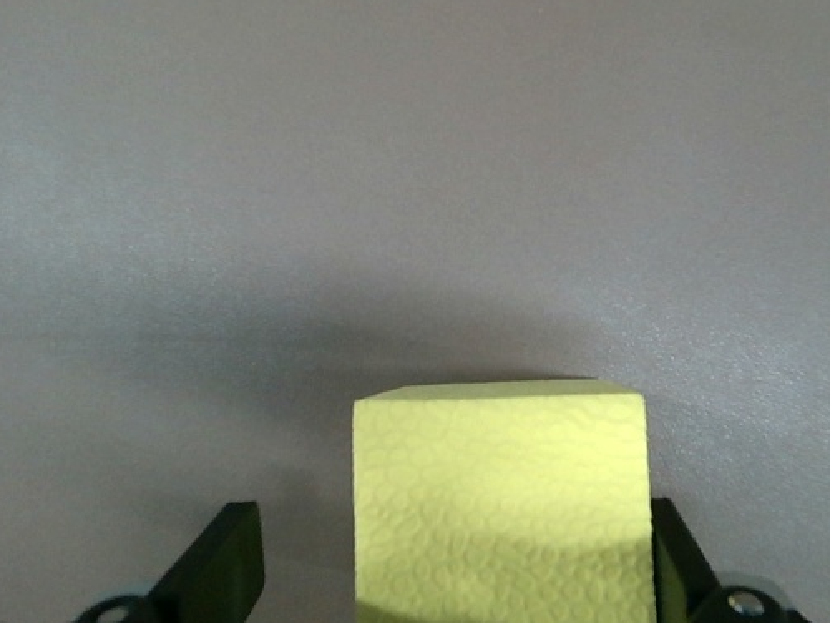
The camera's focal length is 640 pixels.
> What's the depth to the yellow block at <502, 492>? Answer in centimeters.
13
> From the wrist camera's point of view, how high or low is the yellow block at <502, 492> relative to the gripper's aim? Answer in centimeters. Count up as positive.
2
